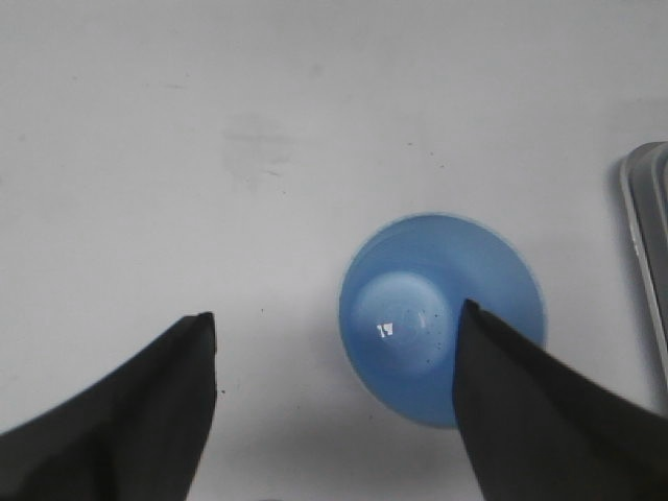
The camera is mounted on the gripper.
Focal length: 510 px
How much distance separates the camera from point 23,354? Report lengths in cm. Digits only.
24.8

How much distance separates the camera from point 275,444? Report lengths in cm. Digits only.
24.6

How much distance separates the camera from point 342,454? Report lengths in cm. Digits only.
24.6

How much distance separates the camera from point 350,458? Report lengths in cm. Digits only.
24.6

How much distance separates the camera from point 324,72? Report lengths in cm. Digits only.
29.6

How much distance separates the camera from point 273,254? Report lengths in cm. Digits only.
26.8

